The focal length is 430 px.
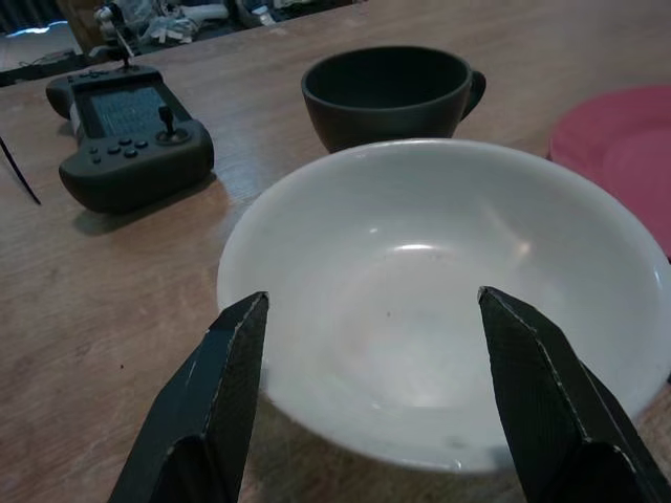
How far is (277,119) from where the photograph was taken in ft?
1.194

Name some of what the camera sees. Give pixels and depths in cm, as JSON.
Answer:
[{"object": "bowl", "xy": [440, 304], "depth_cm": 19.0}]

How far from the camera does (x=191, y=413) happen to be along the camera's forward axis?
68mm

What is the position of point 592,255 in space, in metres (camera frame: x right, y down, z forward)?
(0.093, 0.002, 0.163)

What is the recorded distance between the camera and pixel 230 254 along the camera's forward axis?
0.164 meters

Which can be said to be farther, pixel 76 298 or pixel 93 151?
pixel 93 151

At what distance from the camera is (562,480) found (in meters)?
0.070

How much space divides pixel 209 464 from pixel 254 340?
3.4cm

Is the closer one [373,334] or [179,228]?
[373,334]

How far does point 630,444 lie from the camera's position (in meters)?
0.064

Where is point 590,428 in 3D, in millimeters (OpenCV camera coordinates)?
(37, 27, 66)

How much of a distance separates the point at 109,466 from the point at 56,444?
0.026 meters

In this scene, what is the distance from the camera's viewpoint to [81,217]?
275 millimetres

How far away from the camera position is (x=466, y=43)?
466 mm

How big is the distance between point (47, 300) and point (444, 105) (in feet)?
0.737

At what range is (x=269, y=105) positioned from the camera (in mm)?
389

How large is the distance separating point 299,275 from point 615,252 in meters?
0.122

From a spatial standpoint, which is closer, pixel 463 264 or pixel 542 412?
pixel 542 412
